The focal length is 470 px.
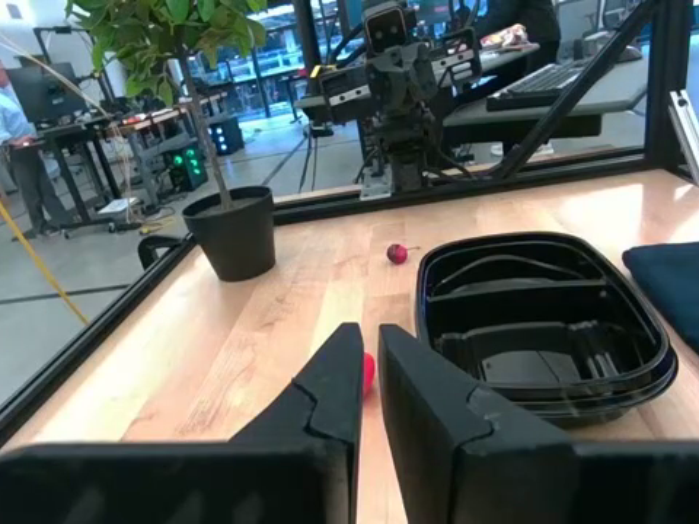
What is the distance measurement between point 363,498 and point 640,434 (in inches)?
6.79

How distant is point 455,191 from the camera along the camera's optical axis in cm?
74.7

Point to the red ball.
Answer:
(367, 370)

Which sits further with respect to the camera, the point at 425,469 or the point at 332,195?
the point at 332,195

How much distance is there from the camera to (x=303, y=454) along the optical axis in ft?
0.114

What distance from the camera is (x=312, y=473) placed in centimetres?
3.5

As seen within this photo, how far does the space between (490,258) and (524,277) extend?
0.124 feet

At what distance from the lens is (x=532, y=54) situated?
1346mm

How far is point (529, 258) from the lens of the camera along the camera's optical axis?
0.462 meters

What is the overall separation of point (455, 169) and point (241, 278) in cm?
39.5

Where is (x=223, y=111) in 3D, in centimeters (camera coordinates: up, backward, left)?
(173.2, -536.1, 145.0)

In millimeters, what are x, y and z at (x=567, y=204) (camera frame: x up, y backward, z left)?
(77, -644, -292)

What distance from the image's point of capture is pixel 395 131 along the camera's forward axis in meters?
0.710

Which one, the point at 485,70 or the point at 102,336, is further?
the point at 485,70

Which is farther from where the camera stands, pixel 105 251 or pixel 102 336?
pixel 105 251

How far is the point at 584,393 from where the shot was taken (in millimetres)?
265

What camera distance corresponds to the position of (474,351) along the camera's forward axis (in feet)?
1.286

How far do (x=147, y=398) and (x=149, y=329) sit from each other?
0.141 metres
